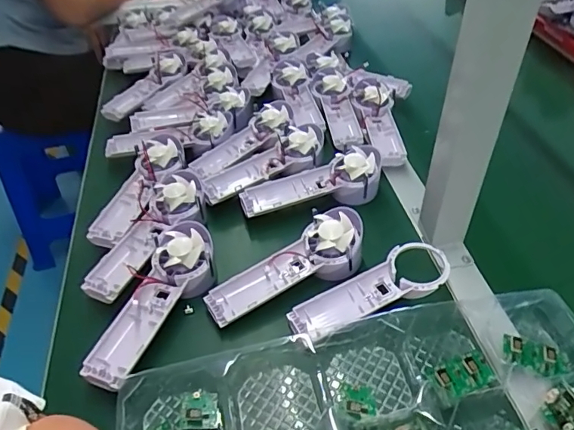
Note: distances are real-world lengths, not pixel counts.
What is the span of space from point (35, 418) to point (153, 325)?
14.6 centimetres

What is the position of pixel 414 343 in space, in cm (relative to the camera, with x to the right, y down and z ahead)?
(11.4, 11.5, 42.6)

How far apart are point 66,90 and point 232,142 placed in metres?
0.65

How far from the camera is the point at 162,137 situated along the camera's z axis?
62.6 centimetres

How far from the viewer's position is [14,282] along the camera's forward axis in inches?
54.59

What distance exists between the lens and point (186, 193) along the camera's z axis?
1.752 ft

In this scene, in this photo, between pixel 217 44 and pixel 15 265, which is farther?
pixel 15 265

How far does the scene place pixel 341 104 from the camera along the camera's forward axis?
0.71m

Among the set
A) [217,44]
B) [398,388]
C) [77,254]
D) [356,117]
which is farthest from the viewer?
[217,44]

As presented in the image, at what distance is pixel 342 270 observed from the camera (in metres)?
0.49

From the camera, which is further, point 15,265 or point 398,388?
point 15,265

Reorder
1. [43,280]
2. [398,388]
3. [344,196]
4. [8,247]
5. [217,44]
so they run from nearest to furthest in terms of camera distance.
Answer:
[398,388]
[344,196]
[217,44]
[43,280]
[8,247]

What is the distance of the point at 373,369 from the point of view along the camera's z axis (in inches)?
16.23

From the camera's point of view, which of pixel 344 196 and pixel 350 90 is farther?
pixel 350 90

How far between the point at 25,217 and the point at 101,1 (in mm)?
679

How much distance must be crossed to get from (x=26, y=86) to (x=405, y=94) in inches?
32.21

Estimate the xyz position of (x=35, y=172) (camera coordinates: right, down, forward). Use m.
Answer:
(-0.823, -0.138, 1.554)

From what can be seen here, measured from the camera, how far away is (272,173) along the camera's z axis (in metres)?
0.59

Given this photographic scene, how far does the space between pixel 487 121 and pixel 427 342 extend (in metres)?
0.21

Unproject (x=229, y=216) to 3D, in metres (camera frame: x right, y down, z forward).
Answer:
(-0.071, 0.002, 0.587)

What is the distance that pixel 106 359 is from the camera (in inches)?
16.48

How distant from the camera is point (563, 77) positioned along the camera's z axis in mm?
916

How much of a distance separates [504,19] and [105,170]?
1.567ft
